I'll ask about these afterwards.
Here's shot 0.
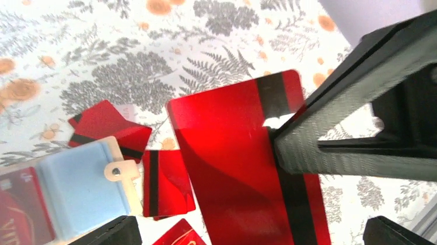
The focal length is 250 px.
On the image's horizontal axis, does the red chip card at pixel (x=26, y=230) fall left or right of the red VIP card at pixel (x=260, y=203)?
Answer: left
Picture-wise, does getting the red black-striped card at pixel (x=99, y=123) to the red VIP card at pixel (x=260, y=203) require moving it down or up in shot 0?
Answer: down
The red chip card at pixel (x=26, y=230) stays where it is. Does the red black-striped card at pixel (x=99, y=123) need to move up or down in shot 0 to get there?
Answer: down
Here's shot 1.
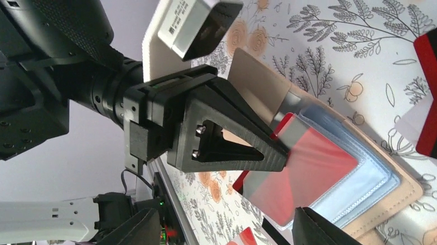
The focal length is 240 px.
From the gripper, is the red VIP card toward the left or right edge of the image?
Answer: right
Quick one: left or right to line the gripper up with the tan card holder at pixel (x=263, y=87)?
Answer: right
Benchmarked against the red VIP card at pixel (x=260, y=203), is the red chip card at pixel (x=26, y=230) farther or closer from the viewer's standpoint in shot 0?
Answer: farther
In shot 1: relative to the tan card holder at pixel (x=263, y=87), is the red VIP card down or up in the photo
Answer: down
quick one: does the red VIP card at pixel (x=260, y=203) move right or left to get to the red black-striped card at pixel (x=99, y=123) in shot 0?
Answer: left
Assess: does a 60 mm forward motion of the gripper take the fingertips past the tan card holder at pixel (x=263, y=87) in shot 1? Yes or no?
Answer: no
